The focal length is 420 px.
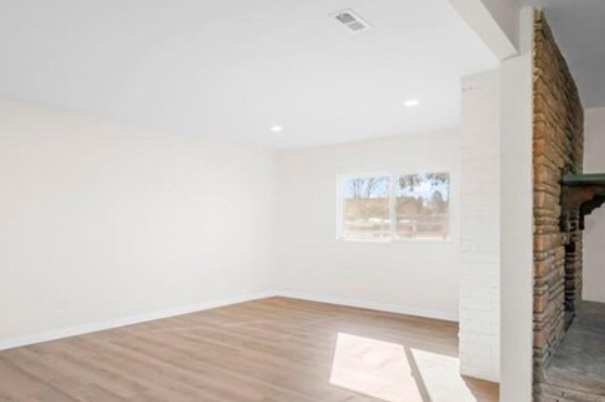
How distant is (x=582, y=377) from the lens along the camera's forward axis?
8.09ft

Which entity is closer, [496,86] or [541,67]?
[541,67]

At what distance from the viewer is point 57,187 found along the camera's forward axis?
180 inches

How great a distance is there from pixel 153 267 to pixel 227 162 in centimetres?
213

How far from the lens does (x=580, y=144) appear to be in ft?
15.5

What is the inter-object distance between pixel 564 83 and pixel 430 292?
3.17m

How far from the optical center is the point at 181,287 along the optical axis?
5.85 metres

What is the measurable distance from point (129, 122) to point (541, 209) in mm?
4625

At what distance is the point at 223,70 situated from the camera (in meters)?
3.52

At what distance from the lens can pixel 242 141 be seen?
6.69m

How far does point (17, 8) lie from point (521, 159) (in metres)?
3.21

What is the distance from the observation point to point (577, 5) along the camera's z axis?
8.94 ft

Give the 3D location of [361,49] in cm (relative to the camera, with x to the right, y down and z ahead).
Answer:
(42, -111, 316)

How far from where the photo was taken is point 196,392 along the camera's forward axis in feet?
10.1

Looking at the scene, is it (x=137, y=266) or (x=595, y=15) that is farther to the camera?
(x=137, y=266)

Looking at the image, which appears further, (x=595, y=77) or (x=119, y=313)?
(x=119, y=313)

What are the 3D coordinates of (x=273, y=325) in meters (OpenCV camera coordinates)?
(-0.38, 1.60, 5.23)

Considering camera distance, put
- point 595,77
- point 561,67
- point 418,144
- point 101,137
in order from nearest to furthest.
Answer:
point 561,67, point 595,77, point 101,137, point 418,144

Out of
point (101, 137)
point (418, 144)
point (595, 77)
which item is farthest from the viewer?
point (418, 144)

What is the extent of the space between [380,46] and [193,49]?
137 cm

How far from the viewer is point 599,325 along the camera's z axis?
3.61m

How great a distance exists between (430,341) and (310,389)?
1.93 meters

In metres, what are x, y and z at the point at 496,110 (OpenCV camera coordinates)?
(1.62, -0.75, 3.68)
